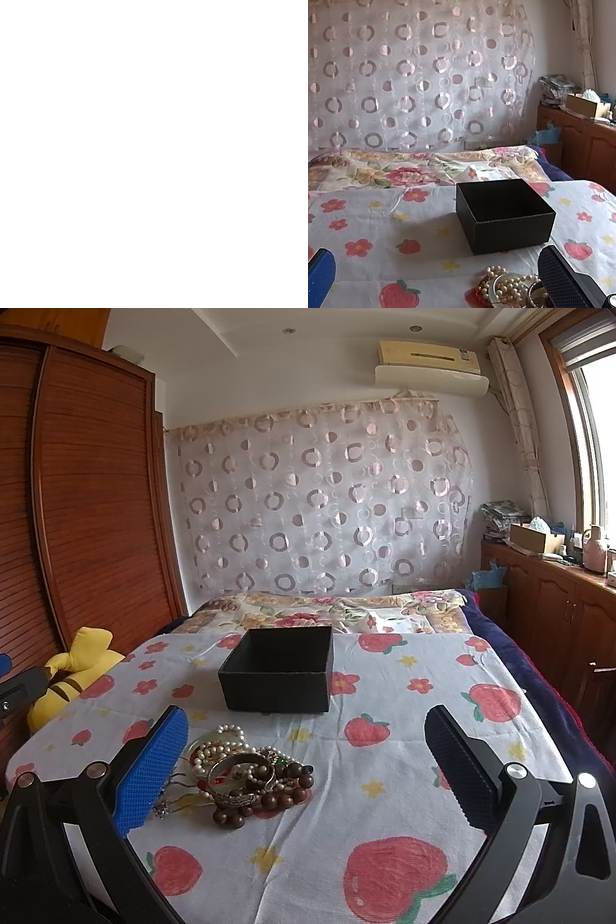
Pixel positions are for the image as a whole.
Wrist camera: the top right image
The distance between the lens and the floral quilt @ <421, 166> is 1.38 m.
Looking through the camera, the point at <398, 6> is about 1.83 m away.
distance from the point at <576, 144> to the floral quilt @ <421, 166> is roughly 1.26 m
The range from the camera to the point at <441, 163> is 1.40 m.
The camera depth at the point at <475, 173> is 1.21 m.
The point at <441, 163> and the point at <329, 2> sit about 1.74 m from each other.
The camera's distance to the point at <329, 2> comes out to 1.66 m.
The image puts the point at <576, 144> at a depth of 1.87 m.
